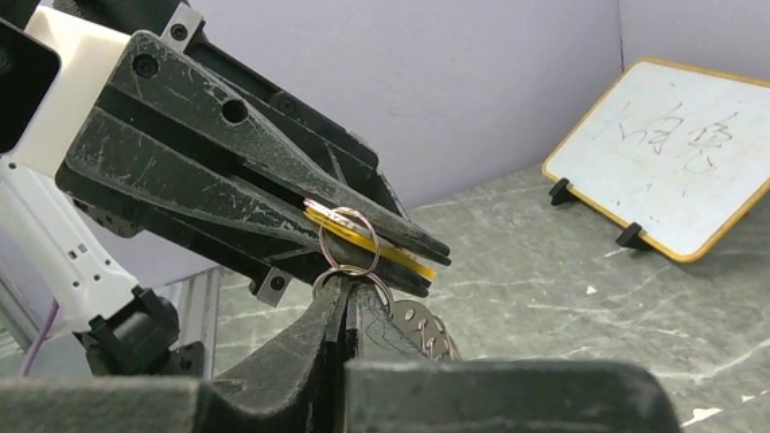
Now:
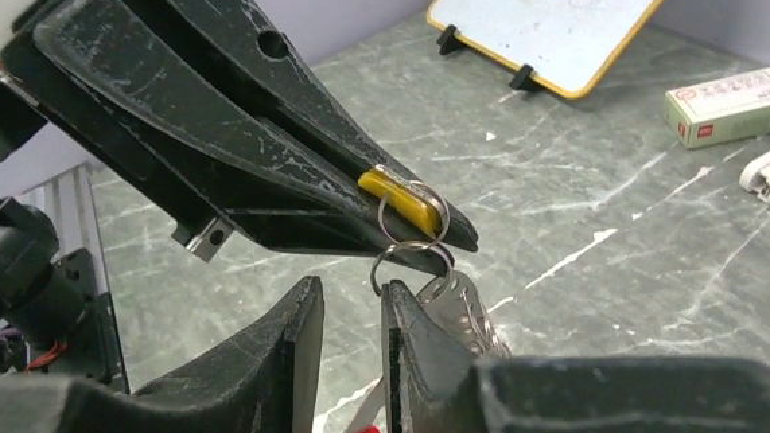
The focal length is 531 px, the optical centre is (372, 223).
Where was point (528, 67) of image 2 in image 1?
[636, 226]
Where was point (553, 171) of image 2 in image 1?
[655, 335]
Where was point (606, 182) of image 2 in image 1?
[714, 355]
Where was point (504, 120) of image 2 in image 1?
[608, 275]
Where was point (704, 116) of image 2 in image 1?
out of view
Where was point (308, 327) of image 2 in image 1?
on the gripper
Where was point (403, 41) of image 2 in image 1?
[518, 188]
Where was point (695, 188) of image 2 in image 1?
out of view
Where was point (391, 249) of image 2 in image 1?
moved
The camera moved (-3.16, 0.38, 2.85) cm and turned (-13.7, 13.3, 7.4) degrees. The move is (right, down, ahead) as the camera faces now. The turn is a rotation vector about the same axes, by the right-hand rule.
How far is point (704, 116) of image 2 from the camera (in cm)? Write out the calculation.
Same point in image 1: out of view, so can't triangulate
Estimated depth ≈ 47.6 cm
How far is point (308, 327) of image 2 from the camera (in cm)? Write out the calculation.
Same point in image 1: it moves with the camera, so can't triangulate
Estimated depth ≈ 11.4 cm
